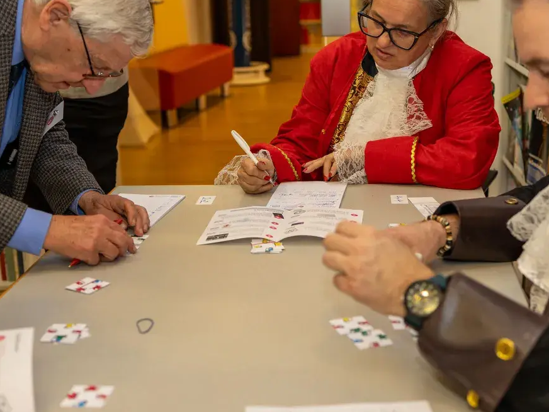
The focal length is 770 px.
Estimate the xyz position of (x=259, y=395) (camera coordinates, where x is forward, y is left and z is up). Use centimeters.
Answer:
(120, 2, -30)

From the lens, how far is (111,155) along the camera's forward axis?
314 cm

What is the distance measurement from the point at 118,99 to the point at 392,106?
112 cm

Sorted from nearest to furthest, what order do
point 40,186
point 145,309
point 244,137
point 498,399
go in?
point 498,399 → point 145,309 → point 40,186 → point 244,137

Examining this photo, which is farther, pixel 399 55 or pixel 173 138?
pixel 173 138

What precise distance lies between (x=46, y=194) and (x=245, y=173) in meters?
0.57

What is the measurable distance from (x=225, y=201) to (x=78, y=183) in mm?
417

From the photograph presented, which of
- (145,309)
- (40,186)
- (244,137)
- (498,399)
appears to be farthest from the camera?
(244,137)

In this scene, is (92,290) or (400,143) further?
(400,143)

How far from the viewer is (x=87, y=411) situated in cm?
118

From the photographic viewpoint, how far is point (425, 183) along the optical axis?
234 cm

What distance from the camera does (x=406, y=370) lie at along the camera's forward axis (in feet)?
4.13

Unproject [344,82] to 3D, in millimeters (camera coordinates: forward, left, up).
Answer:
(2636, -241, 423)

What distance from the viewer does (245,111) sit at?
752cm

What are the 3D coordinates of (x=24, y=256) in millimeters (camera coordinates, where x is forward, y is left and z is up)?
(3785, 1226, -245)

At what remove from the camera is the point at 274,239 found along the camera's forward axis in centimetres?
187

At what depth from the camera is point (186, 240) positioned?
6.32 feet

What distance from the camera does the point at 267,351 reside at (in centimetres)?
134

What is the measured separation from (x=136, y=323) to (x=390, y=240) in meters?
0.53

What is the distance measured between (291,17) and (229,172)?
8.32m

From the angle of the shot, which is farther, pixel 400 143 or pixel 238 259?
pixel 400 143

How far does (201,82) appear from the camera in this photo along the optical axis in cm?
745

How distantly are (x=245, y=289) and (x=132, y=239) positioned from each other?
0.39 metres
